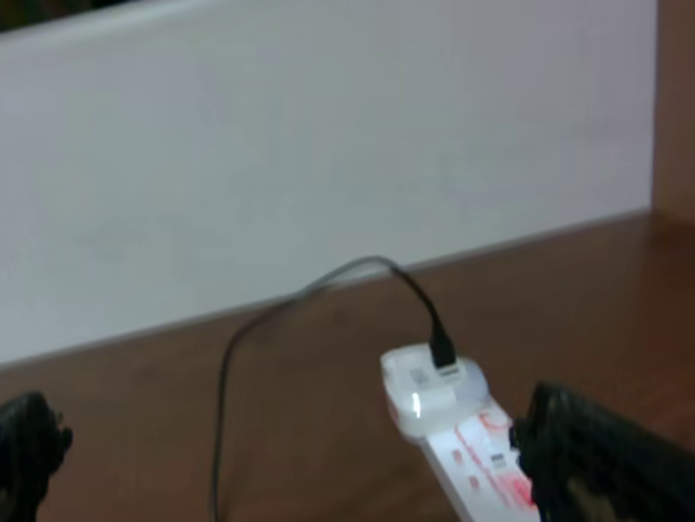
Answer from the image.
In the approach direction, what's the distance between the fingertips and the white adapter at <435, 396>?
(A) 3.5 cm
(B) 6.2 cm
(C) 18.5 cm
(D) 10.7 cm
C
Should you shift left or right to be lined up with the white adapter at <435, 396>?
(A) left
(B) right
B
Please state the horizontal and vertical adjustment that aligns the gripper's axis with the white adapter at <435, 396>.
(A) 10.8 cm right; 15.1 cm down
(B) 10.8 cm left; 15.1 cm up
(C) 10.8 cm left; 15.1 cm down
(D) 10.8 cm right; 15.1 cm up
A
